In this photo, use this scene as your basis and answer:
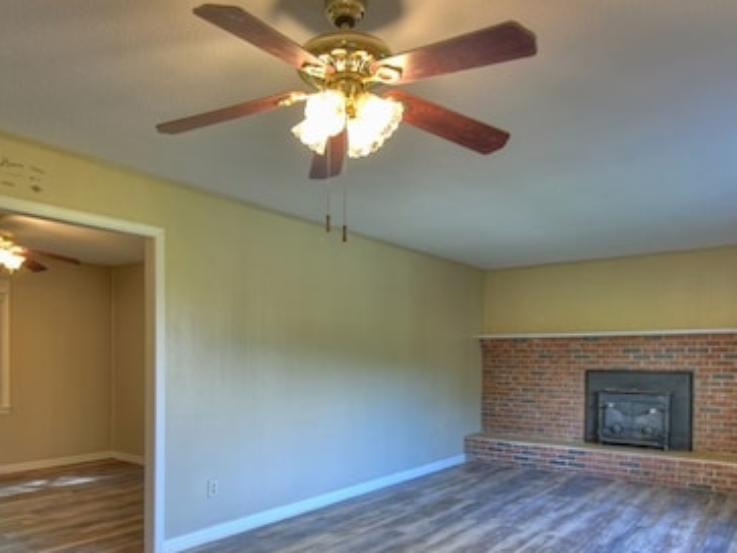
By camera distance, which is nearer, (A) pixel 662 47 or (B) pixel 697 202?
(A) pixel 662 47

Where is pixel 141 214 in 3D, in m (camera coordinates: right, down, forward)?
(-1.45, -0.38, 3.93)

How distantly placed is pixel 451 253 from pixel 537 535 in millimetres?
3217

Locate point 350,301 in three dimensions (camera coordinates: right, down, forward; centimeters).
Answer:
(-17, 25, 568)

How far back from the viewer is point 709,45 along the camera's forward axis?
2.32 m

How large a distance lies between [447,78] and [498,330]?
560 cm

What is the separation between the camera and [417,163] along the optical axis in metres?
3.74

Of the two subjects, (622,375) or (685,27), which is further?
(622,375)

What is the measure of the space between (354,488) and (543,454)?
241 cm

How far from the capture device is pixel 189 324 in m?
4.17

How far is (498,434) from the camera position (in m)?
7.45

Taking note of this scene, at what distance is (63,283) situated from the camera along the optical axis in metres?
7.22

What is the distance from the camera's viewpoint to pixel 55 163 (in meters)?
3.49

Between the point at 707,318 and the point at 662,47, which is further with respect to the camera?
the point at 707,318

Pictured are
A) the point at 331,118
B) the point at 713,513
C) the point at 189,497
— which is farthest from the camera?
the point at 713,513

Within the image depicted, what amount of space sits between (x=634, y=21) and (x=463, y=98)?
2.48ft

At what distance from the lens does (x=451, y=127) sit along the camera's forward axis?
2.25 metres

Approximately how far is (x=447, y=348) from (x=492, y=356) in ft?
3.12

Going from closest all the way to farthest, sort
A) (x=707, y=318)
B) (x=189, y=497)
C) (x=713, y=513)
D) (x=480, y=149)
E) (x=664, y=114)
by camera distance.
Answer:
(x=480, y=149)
(x=664, y=114)
(x=189, y=497)
(x=713, y=513)
(x=707, y=318)

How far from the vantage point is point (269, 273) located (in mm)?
4844

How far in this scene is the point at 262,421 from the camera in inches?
184

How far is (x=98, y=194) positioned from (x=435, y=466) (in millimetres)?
4626

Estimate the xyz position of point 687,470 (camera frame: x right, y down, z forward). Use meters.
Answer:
(3.09, 1.89, 5.91)
